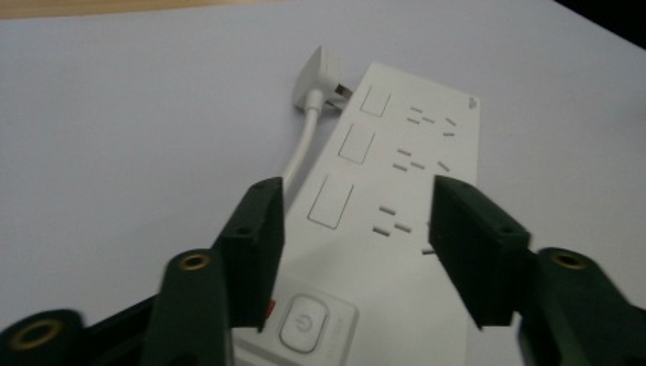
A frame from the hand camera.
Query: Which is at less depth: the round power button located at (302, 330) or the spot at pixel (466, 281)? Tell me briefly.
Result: Should be the spot at pixel (466, 281).
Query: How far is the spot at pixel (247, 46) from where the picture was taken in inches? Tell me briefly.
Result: Roughly 11 inches from the viewpoint.
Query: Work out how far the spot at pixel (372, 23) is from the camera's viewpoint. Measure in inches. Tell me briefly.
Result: 14 inches from the camera.
